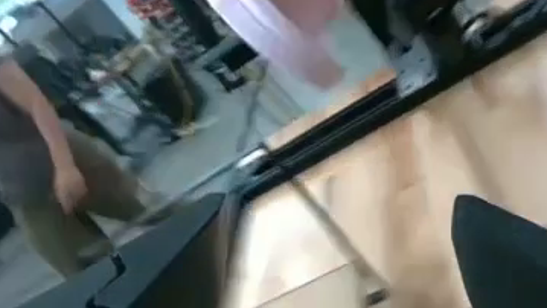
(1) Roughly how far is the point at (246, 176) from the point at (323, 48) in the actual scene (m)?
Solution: 0.572 m
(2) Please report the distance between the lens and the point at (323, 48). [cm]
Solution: 21.3 cm
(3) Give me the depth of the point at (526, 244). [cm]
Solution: 7.9 cm
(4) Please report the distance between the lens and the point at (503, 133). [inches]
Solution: 19.2 in
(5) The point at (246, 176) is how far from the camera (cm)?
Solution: 77.6 cm
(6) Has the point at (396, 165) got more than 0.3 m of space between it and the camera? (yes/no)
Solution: Yes
